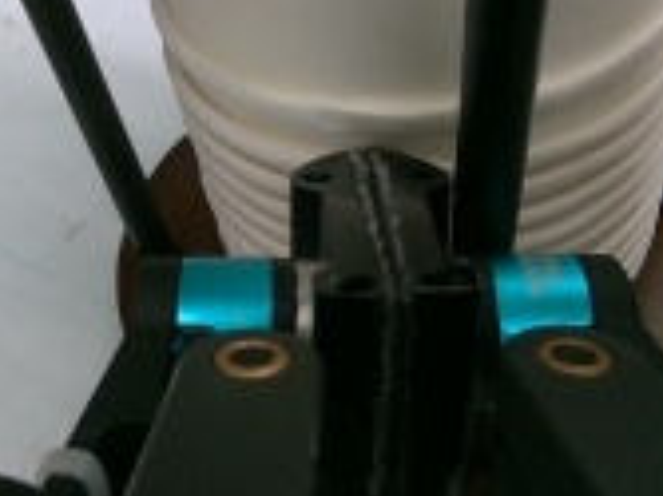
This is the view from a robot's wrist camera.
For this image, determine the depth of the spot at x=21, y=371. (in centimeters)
15.6 cm
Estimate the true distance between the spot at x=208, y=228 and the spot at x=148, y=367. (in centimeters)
8.8 cm
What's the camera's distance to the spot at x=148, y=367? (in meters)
0.072 m
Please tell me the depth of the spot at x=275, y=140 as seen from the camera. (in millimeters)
100 mm
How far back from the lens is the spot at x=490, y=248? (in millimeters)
81 mm
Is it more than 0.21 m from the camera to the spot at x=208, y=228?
nope
